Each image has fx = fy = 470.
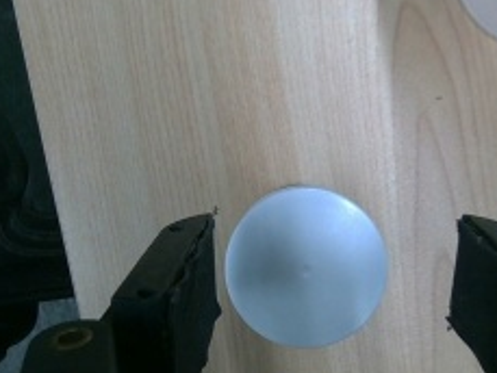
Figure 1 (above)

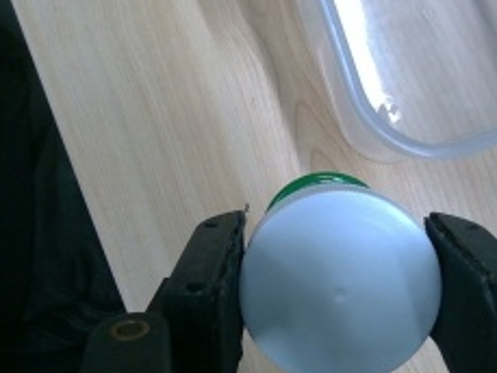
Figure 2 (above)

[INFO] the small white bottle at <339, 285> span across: 3.8 centimetres
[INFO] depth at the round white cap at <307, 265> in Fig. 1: 11.7 centimetres
